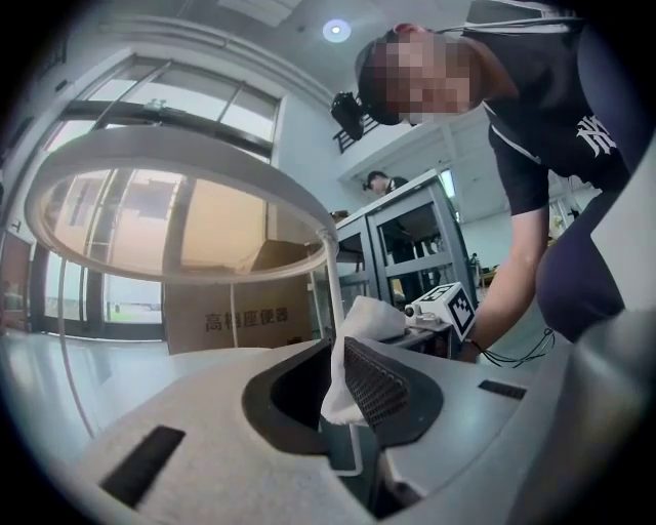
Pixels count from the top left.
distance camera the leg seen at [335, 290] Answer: 0.20 m
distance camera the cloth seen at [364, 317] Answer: 0.18 m
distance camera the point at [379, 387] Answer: 0.07 m
